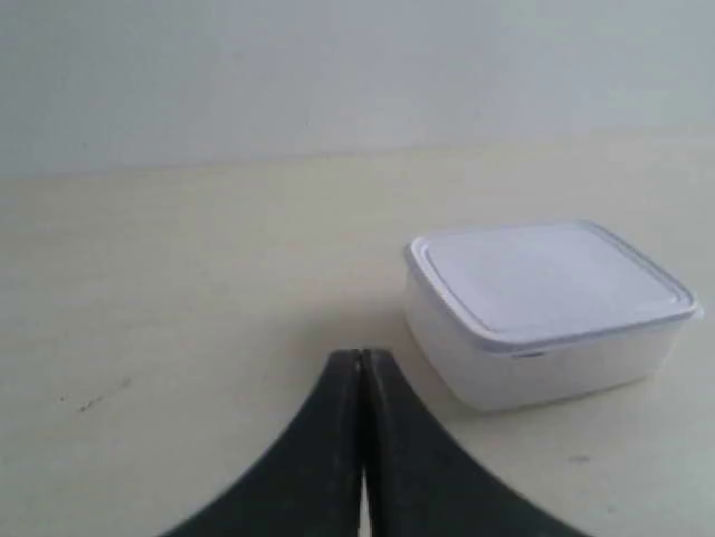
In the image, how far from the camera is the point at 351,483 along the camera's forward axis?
0.07 m

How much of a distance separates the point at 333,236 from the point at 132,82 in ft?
0.89

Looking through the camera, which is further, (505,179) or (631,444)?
(505,179)

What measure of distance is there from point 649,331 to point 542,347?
0.278ft

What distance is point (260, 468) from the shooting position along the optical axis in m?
0.07

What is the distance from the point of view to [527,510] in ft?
0.21

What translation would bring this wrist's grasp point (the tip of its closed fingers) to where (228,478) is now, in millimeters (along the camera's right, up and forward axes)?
(-73, -101, 194)

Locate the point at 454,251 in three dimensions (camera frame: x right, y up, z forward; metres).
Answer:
(0.074, -0.006, 0.414)

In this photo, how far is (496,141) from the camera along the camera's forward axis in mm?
793

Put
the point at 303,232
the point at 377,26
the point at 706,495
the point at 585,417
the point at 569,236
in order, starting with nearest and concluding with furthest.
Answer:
1. the point at 706,495
2. the point at 585,417
3. the point at 569,236
4. the point at 303,232
5. the point at 377,26

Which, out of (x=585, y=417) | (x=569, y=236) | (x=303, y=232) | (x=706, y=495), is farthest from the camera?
(x=303, y=232)

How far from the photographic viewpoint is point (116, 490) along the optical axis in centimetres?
30.3

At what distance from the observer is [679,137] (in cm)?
90.7

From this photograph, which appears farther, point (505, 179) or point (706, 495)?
point (505, 179)

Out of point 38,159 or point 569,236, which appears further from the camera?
point 38,159

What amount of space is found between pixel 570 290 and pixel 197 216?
1.211 feet

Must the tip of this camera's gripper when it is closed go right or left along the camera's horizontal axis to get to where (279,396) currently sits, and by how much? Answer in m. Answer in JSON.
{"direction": "left", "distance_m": 0.052}

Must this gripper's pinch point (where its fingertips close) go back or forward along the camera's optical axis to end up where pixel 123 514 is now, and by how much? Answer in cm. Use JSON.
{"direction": "forward", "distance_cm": 17.2}

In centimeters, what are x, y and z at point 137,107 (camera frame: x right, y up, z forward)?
(-23.7, 14.7, 60.2)

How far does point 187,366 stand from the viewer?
0.39m

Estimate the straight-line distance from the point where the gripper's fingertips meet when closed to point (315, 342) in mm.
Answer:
301

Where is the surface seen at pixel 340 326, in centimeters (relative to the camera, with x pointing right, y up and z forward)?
(-1.2, -6.5, 43.4)

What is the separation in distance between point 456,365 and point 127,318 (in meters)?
0.25

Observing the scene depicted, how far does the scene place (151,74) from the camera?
58.8 cm

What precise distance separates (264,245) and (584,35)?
0.52 meters

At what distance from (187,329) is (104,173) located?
0.30 metres

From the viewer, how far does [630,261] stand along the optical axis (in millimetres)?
421
